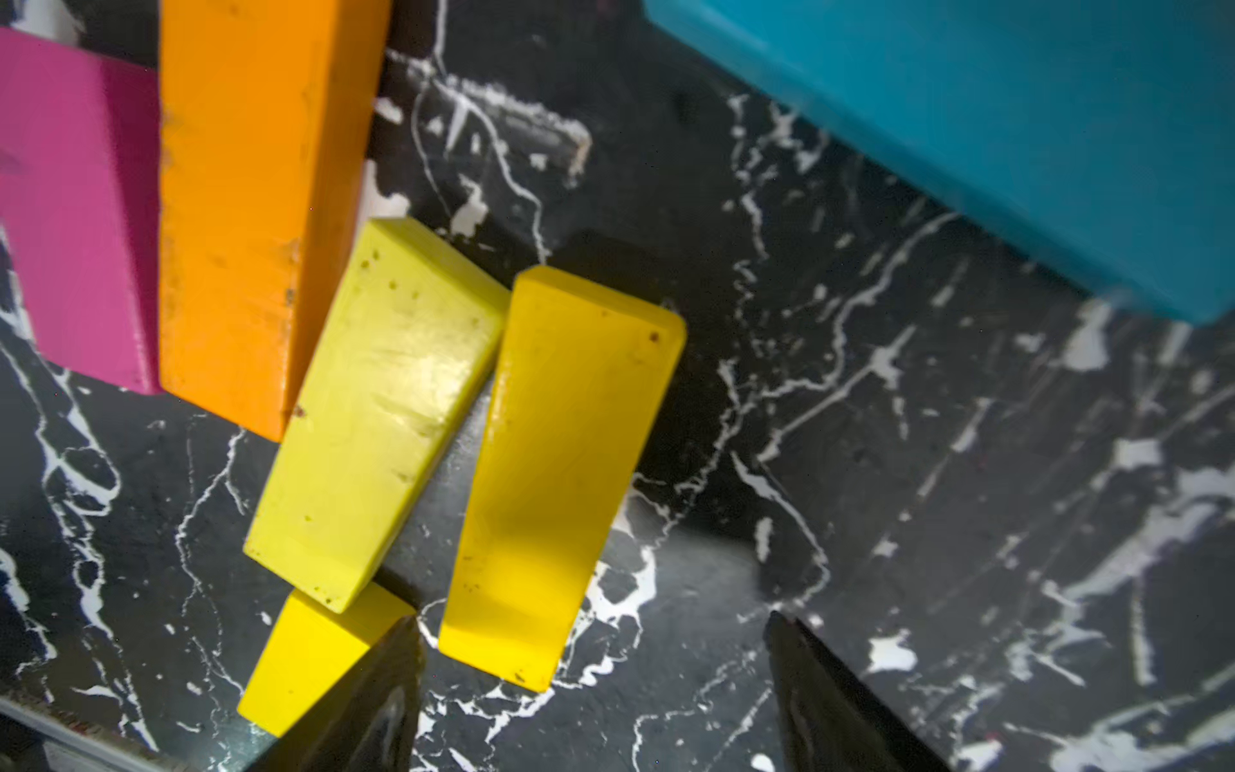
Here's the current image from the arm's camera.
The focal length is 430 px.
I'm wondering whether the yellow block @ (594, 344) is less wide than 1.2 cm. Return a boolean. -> False
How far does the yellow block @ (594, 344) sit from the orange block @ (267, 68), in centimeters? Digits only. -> 6.6
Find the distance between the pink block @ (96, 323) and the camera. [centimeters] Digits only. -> 9.0
